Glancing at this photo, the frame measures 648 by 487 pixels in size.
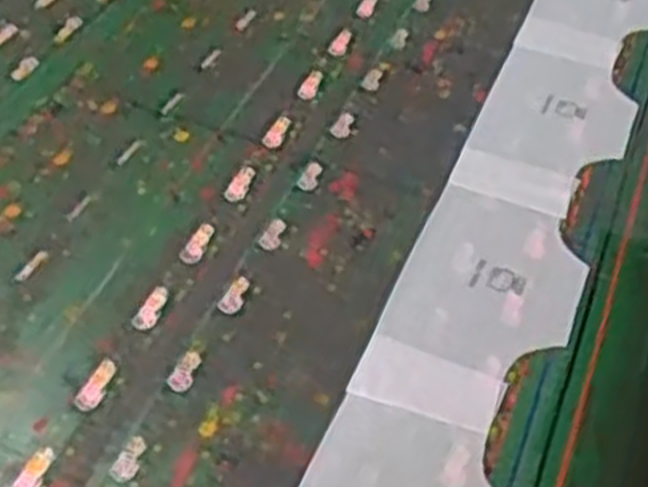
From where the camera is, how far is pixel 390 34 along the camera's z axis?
990 millimetres

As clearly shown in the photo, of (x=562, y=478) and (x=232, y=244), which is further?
(x=232, y=244)

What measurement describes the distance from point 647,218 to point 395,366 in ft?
0.861

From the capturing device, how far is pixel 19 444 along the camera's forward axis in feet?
2.187

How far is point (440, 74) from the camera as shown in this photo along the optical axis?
94.5cm

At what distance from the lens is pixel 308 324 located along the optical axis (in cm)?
73.9

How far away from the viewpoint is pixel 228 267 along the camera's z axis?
77.8cm

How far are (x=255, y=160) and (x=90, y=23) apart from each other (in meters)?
0.270

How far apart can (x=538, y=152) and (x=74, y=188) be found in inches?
15.77

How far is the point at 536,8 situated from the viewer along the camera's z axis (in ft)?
3.291

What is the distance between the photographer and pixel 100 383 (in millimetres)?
699

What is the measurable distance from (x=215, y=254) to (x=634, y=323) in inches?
12.98

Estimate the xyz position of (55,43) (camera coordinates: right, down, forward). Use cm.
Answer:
(-25.9, -19.3, 96.7)

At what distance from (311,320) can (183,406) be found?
116mm

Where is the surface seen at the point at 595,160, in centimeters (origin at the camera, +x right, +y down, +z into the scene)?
(24.0, -7.3, 86.0)

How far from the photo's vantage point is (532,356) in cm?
71.8

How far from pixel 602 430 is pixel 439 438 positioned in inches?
4.70

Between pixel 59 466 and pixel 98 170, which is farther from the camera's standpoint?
pixel 98 170

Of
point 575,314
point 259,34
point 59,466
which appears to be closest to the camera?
point 59,466

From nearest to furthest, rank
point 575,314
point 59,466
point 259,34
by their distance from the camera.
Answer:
1. point 59,466
2. point 575,314
3. point 259,34

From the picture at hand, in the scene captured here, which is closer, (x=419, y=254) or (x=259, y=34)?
(x=419, y=254)

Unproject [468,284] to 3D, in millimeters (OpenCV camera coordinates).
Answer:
(113, 32, 769)

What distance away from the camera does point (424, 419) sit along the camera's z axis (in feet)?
2.238
